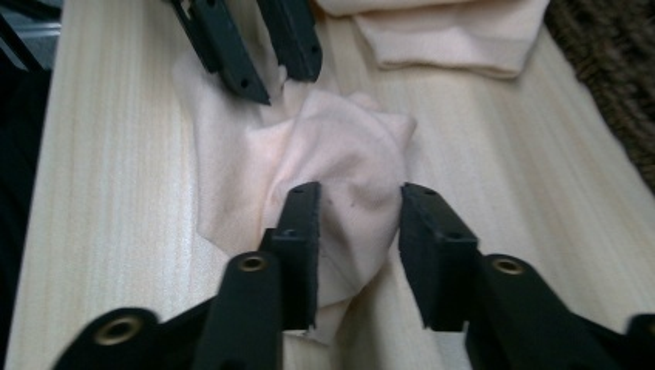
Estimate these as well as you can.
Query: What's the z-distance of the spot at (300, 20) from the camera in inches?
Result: roughly 4.9 in
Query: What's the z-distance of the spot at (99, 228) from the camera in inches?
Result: roughly 4.7 in
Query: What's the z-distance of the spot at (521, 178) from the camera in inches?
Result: roughly 5.2 in
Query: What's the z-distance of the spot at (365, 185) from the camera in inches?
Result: roughly 3.7 in
